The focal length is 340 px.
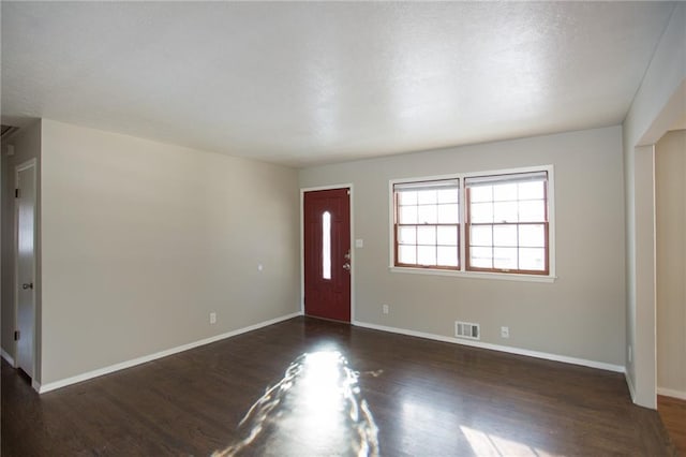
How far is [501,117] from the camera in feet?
10.6

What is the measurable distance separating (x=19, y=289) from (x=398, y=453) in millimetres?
4221

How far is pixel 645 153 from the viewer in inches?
109

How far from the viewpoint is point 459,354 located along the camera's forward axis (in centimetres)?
406

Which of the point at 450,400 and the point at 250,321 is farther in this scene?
the point at 250,321

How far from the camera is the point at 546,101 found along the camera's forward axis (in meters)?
2.82

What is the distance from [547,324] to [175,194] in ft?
15.5

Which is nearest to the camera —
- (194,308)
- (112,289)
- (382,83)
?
(382,83)

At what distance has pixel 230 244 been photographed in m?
4.90

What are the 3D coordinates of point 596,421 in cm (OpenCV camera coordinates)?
(198, 150, 263)

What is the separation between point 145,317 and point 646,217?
16.6ft

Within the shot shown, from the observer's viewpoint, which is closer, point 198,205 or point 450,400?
point 450,400

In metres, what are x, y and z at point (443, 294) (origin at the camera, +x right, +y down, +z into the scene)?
(1.35, 0.89, 4.55)

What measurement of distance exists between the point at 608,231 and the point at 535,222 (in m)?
0.69

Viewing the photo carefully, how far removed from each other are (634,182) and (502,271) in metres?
1.69

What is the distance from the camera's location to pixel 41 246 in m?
3.18

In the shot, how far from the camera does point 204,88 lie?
250cm

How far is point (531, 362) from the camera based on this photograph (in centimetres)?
380

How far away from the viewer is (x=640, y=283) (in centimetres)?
281

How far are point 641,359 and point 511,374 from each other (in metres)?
1.09

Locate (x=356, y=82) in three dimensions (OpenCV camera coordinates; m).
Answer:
(0.10, -1.05, 2.41)

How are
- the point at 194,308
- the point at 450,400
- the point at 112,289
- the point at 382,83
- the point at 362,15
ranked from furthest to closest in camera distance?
1. the point at 194,308
2. the point at 112,289
3. the point at 450,400
4. the point at 382,83
5. the point at 362,15

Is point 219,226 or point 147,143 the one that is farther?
point 219,226
